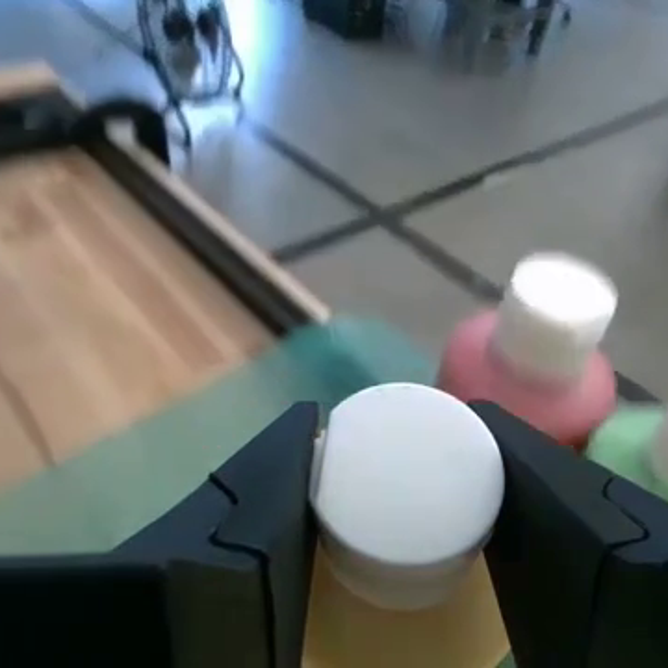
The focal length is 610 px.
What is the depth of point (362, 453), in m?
0.086
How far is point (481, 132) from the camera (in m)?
2.540
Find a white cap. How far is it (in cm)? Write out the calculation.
Pixel: (407, 494)
Edge pixels: (364, 598), (440, 391)
Size in the image = sqrt((440 - 364)**2 + (598 - 391)**2) = 221 px
Actual size ~ 3.2 cm
Depth = focal length * actual size / size in the image = 610 * 3.2 / 221 = 8.8 cm
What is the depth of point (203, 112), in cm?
243.8
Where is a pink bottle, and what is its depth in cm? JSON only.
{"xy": [526, 362], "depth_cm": 15.8}
